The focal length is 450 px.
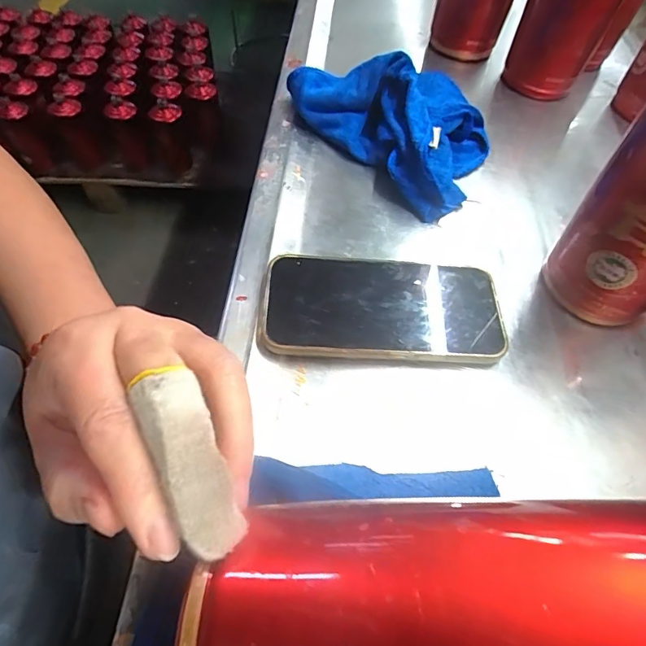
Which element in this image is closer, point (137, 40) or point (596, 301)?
point (596, 301)

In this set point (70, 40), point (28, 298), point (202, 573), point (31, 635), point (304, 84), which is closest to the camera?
point (202, 573)

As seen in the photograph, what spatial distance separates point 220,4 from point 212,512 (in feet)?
7.06

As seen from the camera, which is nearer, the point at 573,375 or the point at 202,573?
the point at 202,573

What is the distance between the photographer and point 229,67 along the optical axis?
1.73 meters

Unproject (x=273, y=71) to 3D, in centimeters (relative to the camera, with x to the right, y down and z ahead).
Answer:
(-18.0, -91.9, 165.0)

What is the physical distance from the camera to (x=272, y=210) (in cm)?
35.7

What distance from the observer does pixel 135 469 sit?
0.473ft

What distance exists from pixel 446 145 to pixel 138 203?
3.602 ft

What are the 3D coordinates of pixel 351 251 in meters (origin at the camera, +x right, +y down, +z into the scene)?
(0.022, -0.054, 0.345)

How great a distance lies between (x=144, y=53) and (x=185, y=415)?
4.686 ft

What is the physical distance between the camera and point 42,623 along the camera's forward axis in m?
0.18

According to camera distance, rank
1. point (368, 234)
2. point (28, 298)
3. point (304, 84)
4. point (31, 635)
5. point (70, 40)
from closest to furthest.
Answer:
1. point (31, 635)
2. point (28, 298)
3. point (368, 234)
4. point (304, 84)
5. point (70, 40)

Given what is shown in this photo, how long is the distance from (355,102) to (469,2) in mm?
315

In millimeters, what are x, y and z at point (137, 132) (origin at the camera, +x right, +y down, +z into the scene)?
(-522, -536, 1271)

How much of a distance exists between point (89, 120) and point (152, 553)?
140.9 centimetres

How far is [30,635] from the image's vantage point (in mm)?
178

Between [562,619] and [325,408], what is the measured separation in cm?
16.8

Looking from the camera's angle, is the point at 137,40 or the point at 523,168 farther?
the point at 137,40

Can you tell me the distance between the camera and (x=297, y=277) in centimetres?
31.5

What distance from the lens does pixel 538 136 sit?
44.0cm

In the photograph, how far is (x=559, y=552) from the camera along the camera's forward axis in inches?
5.43

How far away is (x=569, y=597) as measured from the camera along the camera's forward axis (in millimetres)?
132
